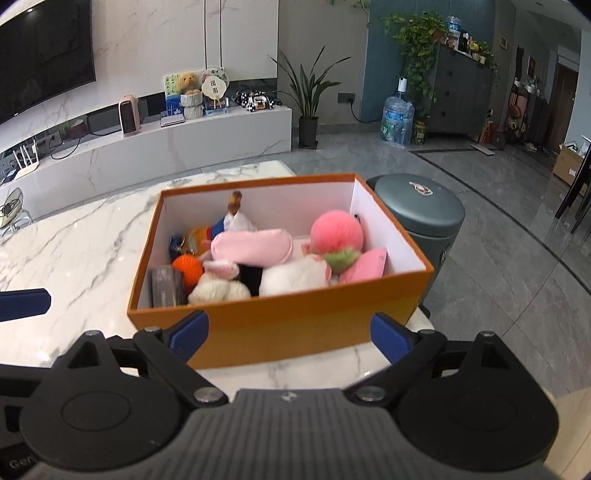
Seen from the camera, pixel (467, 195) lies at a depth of 1.5 m.
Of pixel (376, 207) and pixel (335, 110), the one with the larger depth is pixel (335, 110).
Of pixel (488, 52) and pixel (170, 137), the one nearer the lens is pixel (170, 137).
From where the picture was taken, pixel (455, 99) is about 2.1 m away.
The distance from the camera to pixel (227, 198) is 0.4 m.
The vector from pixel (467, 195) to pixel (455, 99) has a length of 1.3 m.
